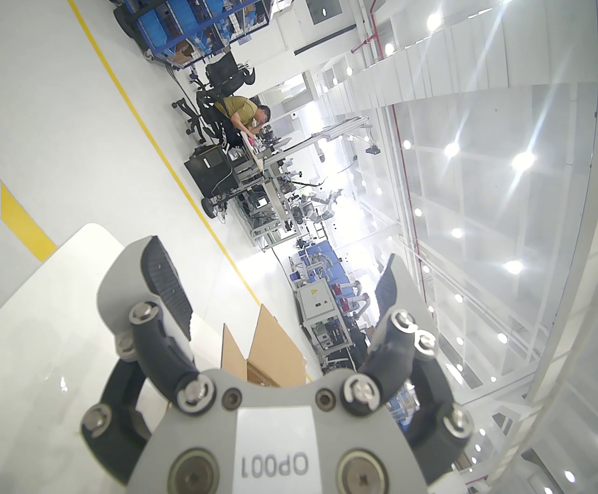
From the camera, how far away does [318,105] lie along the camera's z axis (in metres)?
6.728

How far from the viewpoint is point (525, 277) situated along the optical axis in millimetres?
3824

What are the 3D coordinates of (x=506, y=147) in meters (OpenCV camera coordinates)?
(3.449, -1.487, 3.215)

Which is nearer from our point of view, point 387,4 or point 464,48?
point 464,48

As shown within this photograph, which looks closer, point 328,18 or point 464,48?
point 464,48

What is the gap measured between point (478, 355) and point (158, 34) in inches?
368.57

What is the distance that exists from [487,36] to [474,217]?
11.160 feet

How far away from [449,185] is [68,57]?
6.190m

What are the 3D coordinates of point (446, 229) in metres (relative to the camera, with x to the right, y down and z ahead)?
(4.013, -0.339, 5.377)

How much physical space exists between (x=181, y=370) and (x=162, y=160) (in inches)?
101.16

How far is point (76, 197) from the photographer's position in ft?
3.686

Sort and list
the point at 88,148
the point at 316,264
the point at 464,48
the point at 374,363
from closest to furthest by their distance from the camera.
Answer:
the point at 374,363 < the point at 88,148 < the point at 464,48 < the point at 316,264

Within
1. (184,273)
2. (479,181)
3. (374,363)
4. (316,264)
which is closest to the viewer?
(374,363)

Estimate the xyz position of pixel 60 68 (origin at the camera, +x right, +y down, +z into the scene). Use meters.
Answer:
(-1.458, -1.136, 1.272)

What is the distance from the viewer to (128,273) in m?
0.100

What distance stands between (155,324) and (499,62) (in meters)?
3.803

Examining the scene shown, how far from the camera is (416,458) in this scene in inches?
2.58

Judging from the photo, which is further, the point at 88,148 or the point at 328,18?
the point at 328,18

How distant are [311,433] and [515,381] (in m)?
7.356

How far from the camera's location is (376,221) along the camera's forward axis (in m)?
7.343

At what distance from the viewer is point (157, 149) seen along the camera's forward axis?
2.193 m

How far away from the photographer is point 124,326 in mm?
94

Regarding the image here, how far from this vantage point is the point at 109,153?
1484 millimetres
